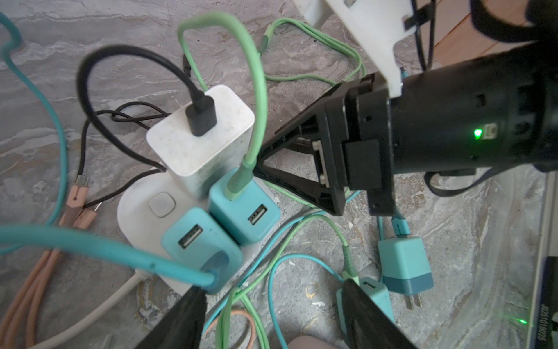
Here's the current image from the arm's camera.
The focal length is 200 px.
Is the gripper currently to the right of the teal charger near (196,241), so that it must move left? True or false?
true

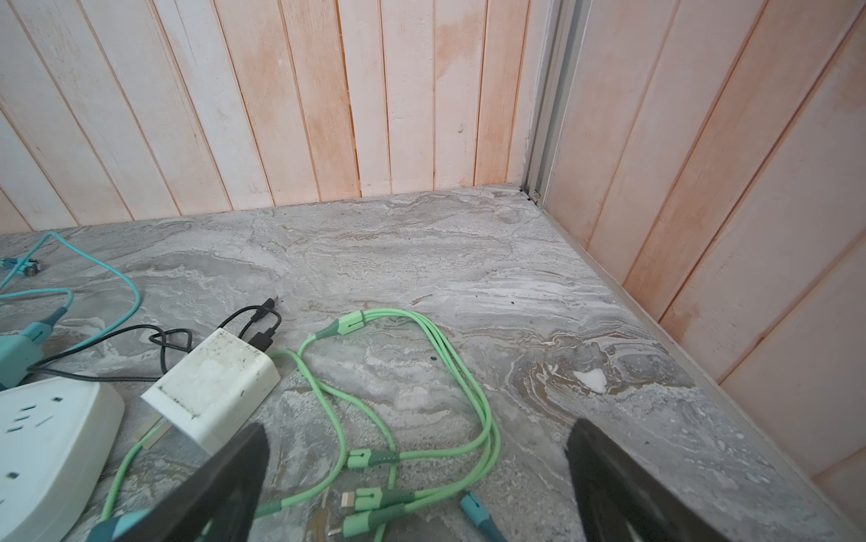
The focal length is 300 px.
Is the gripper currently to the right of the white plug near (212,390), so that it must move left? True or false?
true

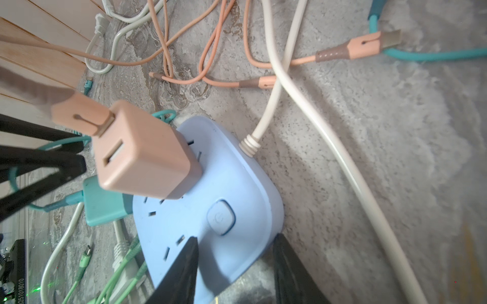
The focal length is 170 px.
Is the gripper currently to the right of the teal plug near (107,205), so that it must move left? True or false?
true

